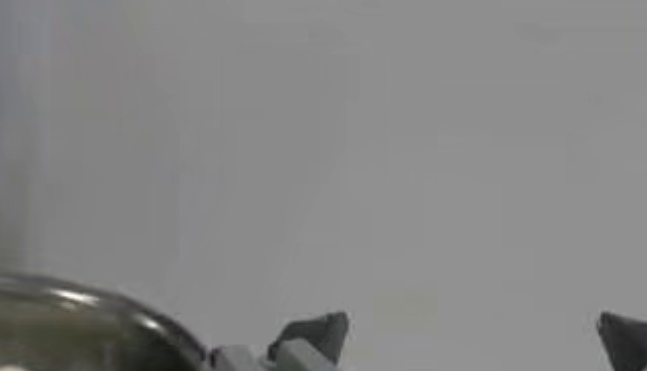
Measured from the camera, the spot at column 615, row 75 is 436 millimetres away.
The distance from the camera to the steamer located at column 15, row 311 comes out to 484 millimetres.
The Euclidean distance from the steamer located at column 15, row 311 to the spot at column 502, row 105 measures 371 millimetres.
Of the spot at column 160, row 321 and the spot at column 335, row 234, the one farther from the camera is the spot at column 335, row 234.
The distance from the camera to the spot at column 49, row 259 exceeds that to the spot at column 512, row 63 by 466 millimetres.
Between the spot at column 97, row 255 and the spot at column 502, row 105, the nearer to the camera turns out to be the spot at column 502, row 105.
